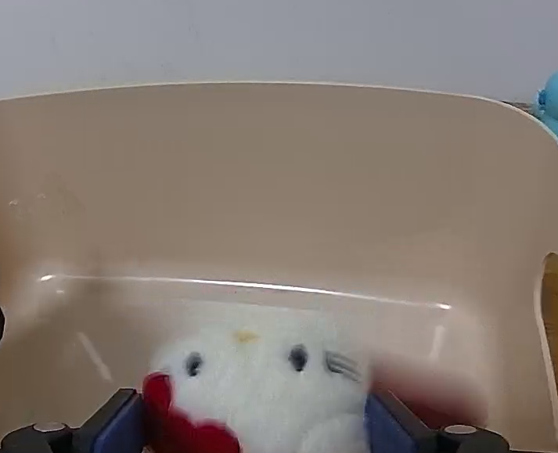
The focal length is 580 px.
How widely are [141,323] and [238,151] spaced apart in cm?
10.5

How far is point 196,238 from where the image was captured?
1.019 ft

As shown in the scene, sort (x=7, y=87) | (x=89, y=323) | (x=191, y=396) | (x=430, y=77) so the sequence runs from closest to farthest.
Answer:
(x=191, y=396), (x=89, y=323), (x=430, y=77), (x=7, y=87)

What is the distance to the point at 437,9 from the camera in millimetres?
462

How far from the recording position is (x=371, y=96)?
250 millimetres

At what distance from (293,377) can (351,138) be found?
0.518 ft

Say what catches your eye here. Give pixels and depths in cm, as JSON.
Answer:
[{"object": "big beige plastic tub", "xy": [264, 156], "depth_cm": 27.7}, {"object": "white plush cat", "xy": [264, 399], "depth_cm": 12.5}]

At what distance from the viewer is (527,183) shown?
23.0 centimetres

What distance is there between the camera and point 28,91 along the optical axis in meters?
0.563

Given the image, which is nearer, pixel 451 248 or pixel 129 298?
pixel 451 248

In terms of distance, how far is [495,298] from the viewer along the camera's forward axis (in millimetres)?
265

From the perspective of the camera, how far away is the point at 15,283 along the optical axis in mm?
320

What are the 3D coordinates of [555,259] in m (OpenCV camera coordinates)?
(0.109, 0.012, 0.213)

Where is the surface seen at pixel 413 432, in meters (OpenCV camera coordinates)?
(0.025, 0.037, 0.100)

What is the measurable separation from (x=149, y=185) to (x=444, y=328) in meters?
0.168

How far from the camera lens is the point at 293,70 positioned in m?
0.516

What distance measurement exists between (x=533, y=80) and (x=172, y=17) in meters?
0.329

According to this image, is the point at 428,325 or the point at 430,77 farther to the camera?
the point at 430,77
